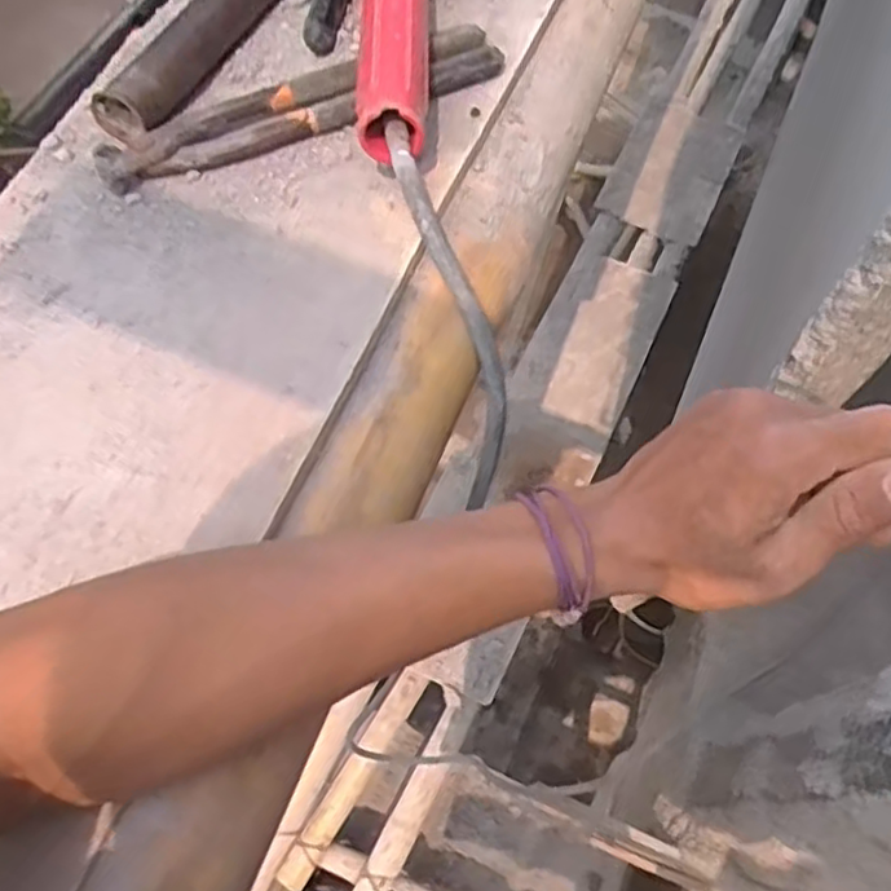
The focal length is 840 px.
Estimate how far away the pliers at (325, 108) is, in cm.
45.0
